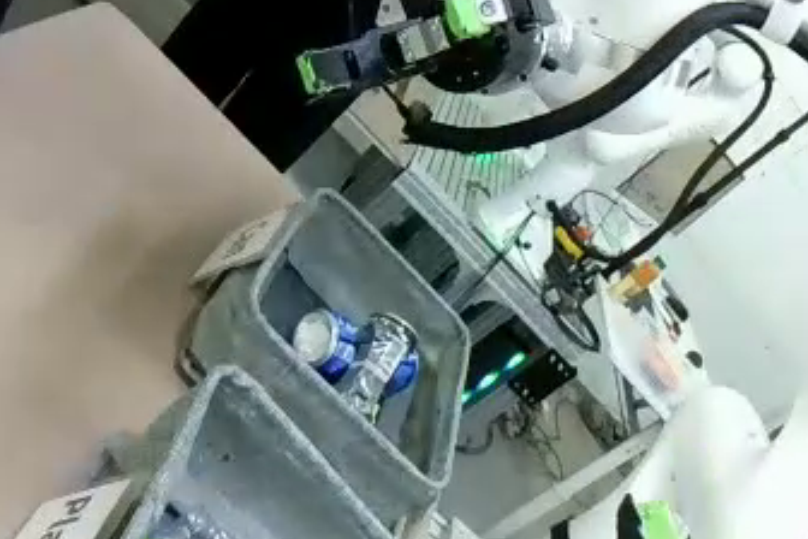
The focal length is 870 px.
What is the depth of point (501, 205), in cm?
196.2
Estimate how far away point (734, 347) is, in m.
3.338
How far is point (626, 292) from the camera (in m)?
2.250
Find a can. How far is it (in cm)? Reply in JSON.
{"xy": [325, 333], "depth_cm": 76.2}
